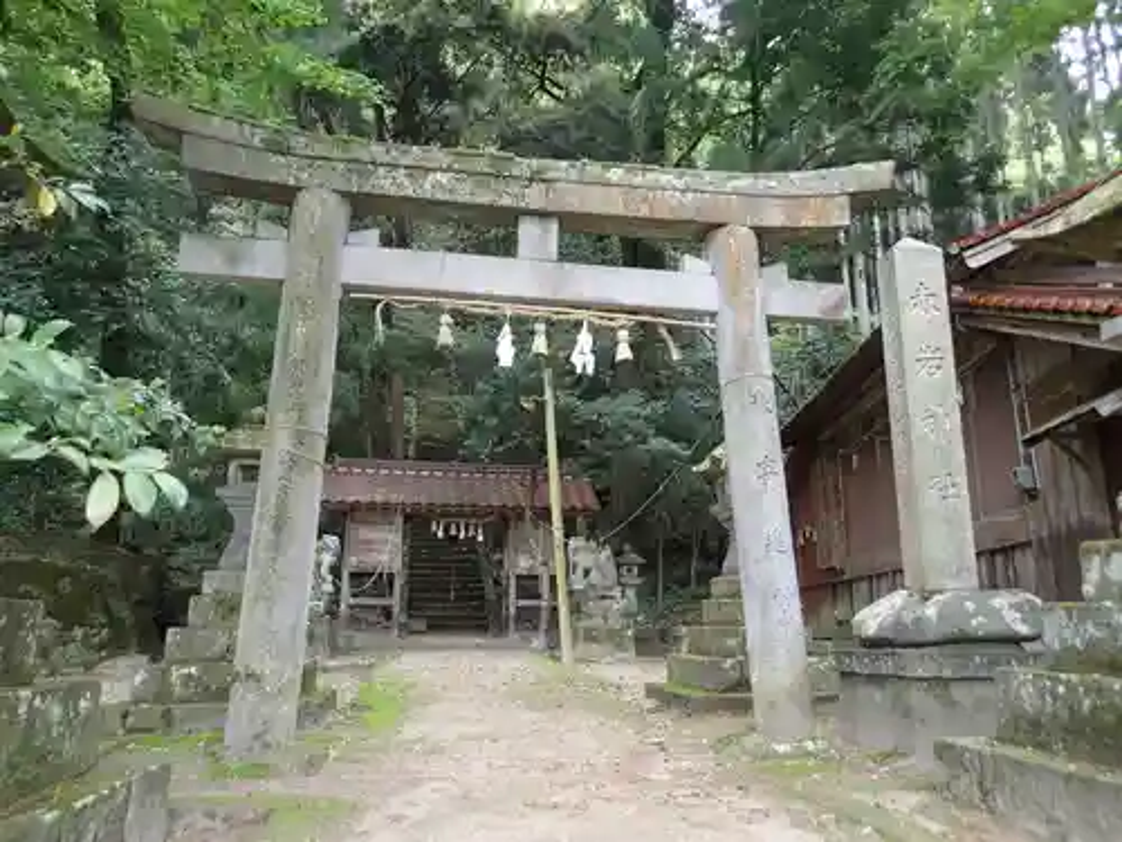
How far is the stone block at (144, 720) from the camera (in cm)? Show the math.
Edges: (124, 718), (169, 719)
Real size ≈ 37.8 cm
Size in pixels = √((169 - 124)² + (719 - 718)²) = 45 px
Focal length ≈ 810 px
Depth = focal length · real size / size in pixels = 810 · 37.8 / 45 = 680.4 cm
